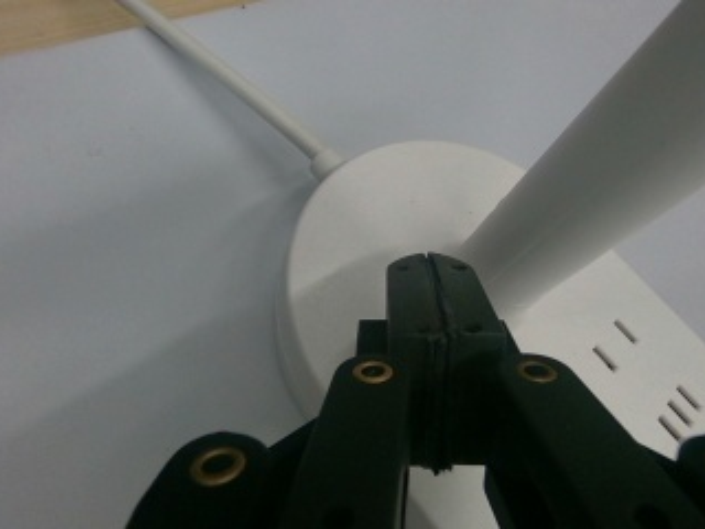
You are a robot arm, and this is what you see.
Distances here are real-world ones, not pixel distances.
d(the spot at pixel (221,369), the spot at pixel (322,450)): 8.2 cm
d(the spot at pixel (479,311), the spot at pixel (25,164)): 13.9 cm
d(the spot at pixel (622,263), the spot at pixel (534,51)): 13.7 cm
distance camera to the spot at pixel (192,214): 14.9 cm
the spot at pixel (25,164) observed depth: 14.5 cm
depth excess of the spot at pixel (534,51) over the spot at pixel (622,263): 8.9 cm
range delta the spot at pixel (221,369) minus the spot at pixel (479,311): 5.3 cm
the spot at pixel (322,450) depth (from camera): 5.6 cm
